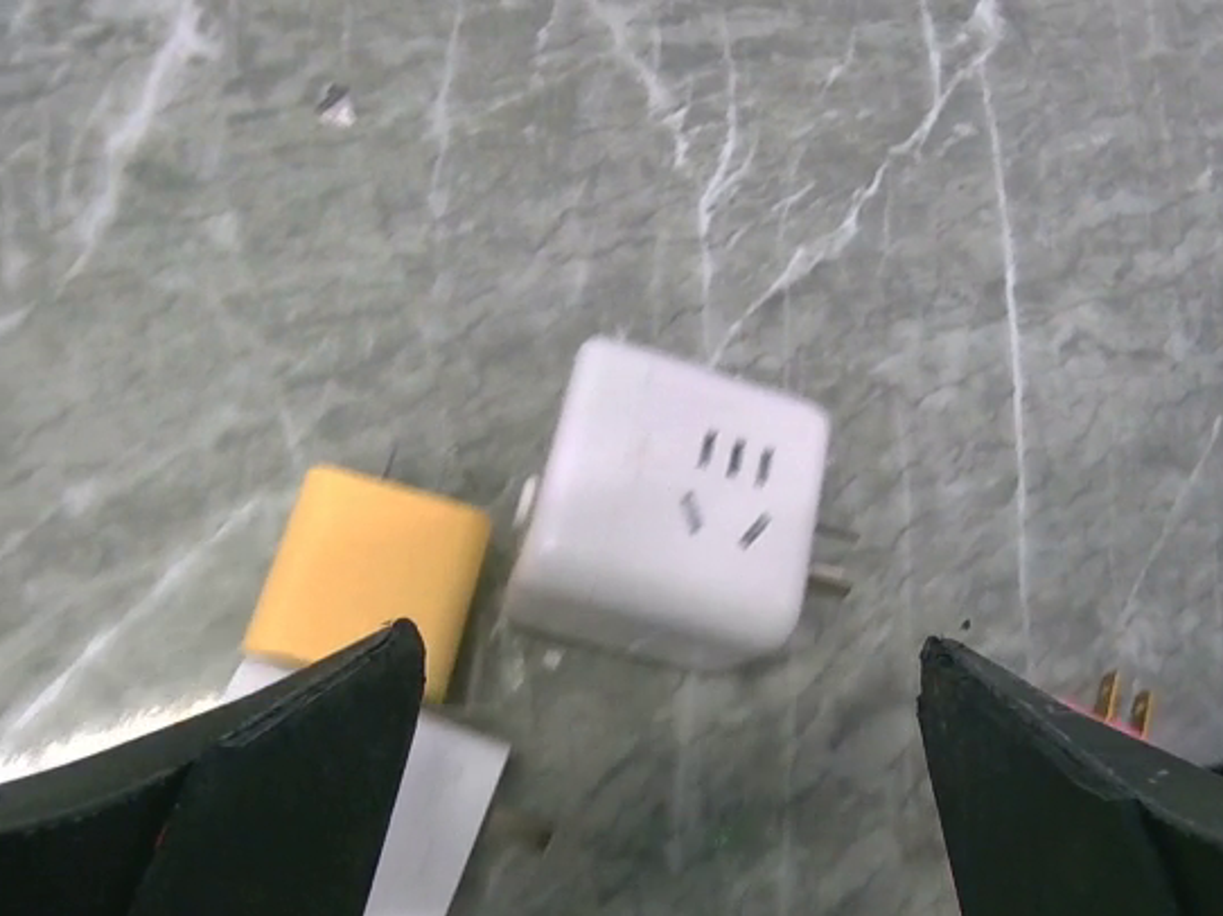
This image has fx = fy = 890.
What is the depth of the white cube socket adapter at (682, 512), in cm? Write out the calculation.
Real span ≈ 5.7 cm
Edge pixels: (540, 477), (811, 545)
Span in the image = √((811 − 540)² + (545 − 477)²) = 279 px
Depth = focal length × real span / span in the image = 890 × 5.7 / 279 = 18.2 cm
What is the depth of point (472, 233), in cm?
24.1
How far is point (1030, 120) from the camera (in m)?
0.315
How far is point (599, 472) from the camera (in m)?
0.175
